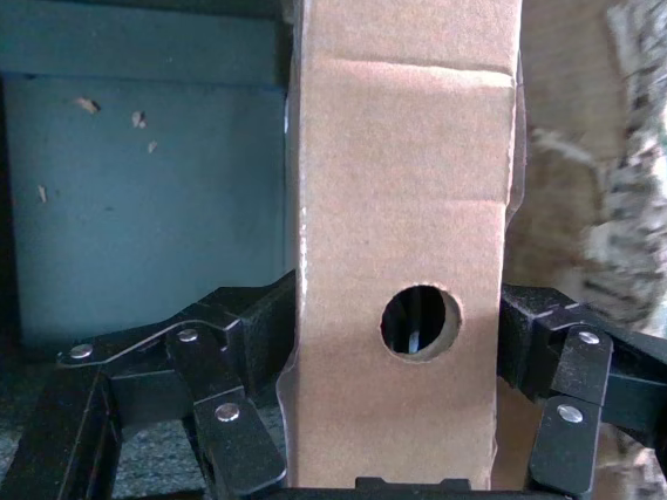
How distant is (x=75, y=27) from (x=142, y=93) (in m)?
0.048

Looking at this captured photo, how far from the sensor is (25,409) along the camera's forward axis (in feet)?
0.867

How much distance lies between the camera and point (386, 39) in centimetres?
11.6

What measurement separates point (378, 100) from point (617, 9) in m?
0.081

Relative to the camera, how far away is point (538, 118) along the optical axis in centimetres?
16.9

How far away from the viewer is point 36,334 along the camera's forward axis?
33.3 cm

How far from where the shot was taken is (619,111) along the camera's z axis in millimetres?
140

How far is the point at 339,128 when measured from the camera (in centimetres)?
11.8

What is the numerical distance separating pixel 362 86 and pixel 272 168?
23.3cm

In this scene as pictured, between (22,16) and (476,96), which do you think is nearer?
(476,96)

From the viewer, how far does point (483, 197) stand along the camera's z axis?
123 mm

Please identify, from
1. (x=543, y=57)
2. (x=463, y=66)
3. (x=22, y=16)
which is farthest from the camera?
(x=22, y=16)

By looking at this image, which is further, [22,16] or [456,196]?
[22,16]

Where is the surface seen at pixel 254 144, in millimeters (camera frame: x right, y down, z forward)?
(-51, -70, 339)

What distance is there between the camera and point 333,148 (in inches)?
4.65

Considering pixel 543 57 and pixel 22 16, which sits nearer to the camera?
pixel 543 57

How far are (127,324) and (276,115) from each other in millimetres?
170

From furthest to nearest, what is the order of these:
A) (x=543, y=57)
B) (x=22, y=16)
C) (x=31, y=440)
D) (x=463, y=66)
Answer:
(x=22, y=16)
(x=543, y=57)
(x=463, y=66)
(x=31, y=440)

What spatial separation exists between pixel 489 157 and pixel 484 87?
0.055 ft

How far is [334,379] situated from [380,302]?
22mm

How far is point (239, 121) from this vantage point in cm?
33.4

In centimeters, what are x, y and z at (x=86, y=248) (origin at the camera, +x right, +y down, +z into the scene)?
(-15.7, -0.1, 33.1)

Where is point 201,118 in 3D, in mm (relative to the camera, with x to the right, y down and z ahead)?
(-84, -84, 329)
